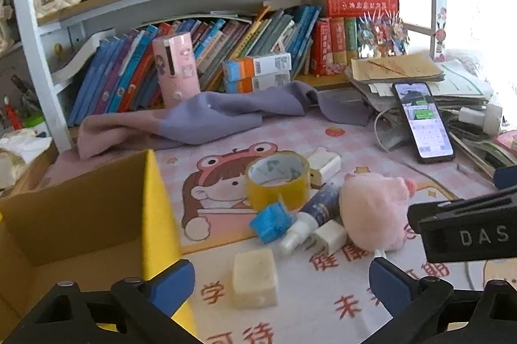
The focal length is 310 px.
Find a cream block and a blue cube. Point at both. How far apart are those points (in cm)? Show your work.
Cream block: at (254, 278), depth ≈ 27.8 cm
Blue cube: at (272, 221), depth ≈ 34.9 cm
Offset across the image ≈ 4.8 cm
Depth offset = 34.9 − 27.8 = 7.1 cm
Distance = √(offset across the image² + depth offset²) = √(4.8² + 7.1²) = 8.6 cm
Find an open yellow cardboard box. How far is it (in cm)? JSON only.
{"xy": [76, 234], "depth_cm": 31.9}
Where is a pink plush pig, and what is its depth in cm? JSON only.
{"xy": [373, 209], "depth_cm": 29.0}
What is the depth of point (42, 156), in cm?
52.4
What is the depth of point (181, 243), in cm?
35.6
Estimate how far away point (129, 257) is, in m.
0.335
